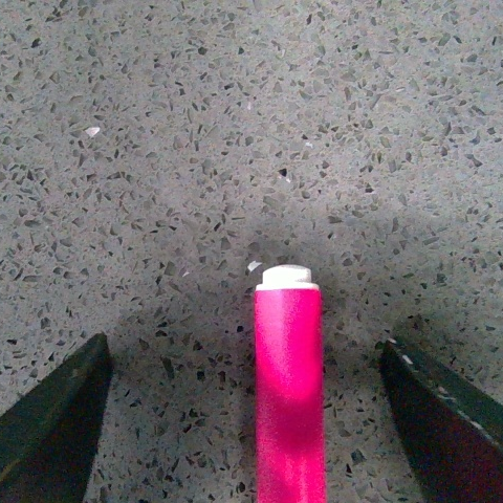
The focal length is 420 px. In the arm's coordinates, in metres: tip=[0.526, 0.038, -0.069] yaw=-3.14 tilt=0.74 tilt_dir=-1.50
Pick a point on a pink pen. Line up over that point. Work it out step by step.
Pink pen: pixel (289, 343)
Where the gripper would land: (237, 350)
Offset right in the picture ~ 0.011 m
Offset up in the picture ~ 0.001 m
Picture right, in the arm's axes = (cos(yaw), sin(yaw)) = (cos(-3.14), sin(-3.14)) = (-1.000, -0.002)
Picture up, in the arm's axes = (-sin(yaw), cos(yaw)) = (0.002, -1.000)
Move = offset right * picture right + offset up * picture up = 0.011 * (-1.000, -0.002) + 0.001 * (0.002, -1.000) = (-0.011, -0.001) m
Goal = tip + move = (0.526, 0.038) + (-0.011, -0.001) = (0.515, 0.037) m
Length of the move = sqrt((-0.011)**2 + (-0.001)**2) = 0.011 m
Lined up before moving (within 0.02 m)? 0.011 < 0.02, so yes
